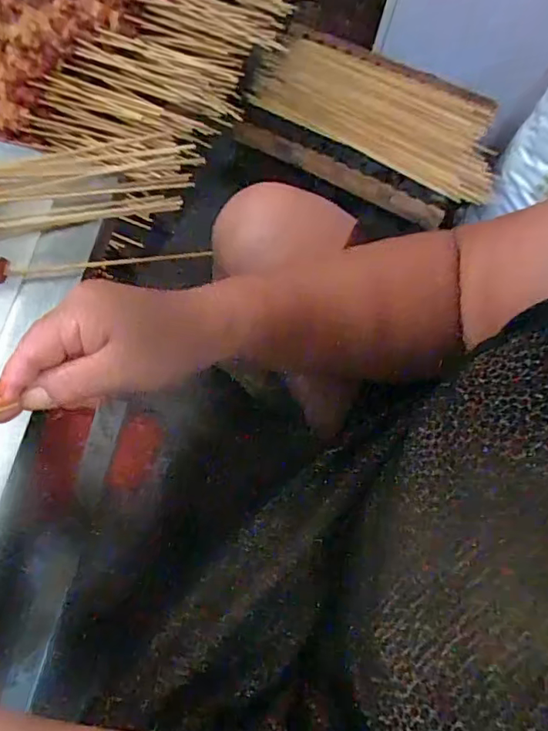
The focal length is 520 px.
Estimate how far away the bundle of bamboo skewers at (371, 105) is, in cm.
72.9
